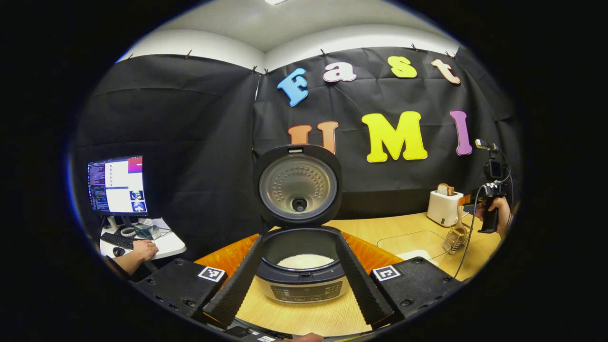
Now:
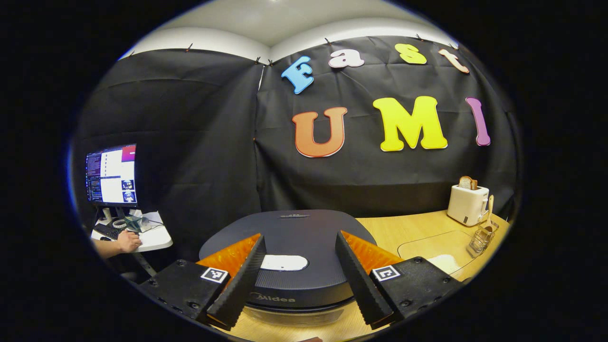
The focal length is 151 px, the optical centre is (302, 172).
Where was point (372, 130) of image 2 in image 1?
[360, 143]
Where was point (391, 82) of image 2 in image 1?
[380, 97]
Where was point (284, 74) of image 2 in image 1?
[280, 85]
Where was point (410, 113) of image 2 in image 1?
[395, 128]
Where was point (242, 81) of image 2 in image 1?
[240, 91]
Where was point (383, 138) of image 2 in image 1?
[369, 151]
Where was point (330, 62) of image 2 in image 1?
[324, 76]
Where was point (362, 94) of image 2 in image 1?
[352, 109]
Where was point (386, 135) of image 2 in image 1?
[372, 148]
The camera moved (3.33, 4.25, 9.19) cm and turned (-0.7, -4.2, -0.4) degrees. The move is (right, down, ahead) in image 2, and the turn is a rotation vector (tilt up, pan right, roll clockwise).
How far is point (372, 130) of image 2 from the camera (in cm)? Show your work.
In image 1: (360, 143)
Lens distortion: too large to triangulate
Depth by eye ≈ 61.5 cm
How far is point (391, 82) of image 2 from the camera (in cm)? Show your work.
In image 1: (380, 97)
Lens distortion: too large to triangulate
Depth by eye ≈ 51.8 cm
